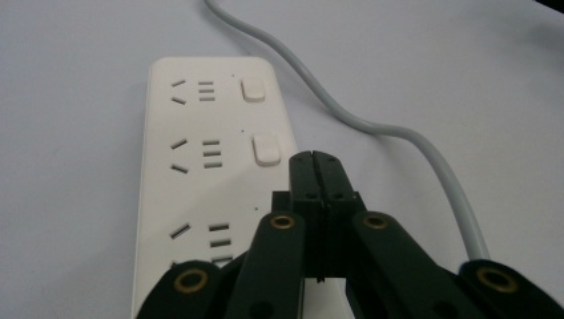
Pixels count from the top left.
closer to camera (the white power strip @ (200,173) vs the surface at (241,53)):
white power strip @ (200,173)
depth at the surface at (302,29) (m):
0.259
direct distance the surface at (53,15)–the white power strip @ (200,173) (m):
0.206
the surface at (530,95) vs the surface at (53,15) nearer camera:
surface at (53,15)
which farther the surface at (389,201) or the surface at (331,201):
surface at (389,201)
the surface at (142,235) depth estimate (m):
0.106
